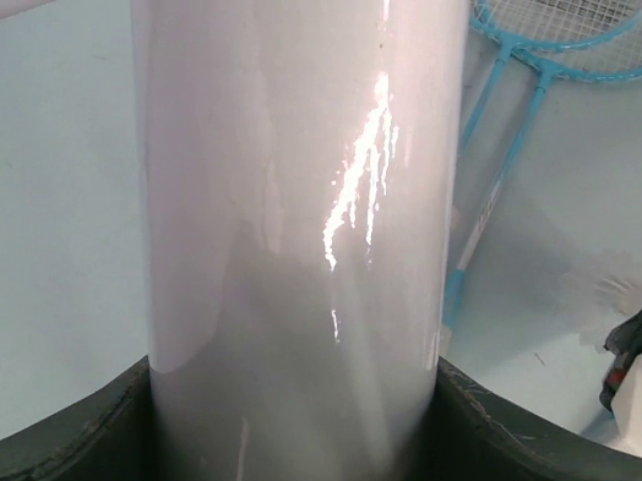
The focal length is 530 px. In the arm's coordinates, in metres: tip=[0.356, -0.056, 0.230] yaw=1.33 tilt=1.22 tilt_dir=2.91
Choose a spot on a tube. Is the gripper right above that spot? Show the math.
Tube: at (299, 100)
Spot straight below the gripper: (294, 358)
Error right in the picture ≈ 0.002 m
Error up in the picture ≈ 0.020 m
Picture right, in the arm's axes = (cos(yaw), sin(yaw)) = (cos(1.33), sin(1.33)) = (0.238, 0.971)
Picture up, in the arm's axes = (-sin(yaw), cos(yaw)) = (-0.971, 0.238)
Move = error right × picture right + error up × picture up = 0.002 × (0.238, 0.971) + 0.020 × (-0.971, 0.238) = (-0.019, 0.007) m
Goal = tip + move = (0.356, -0.056) + (-0.019, 0.007) = (0.337, -0.049) m
Length of the move = √((-0.019)² + 0.007²) = 0.02025 m
Lined up (within 0.02 m)? 0.02025 ≥ 0.02, so no
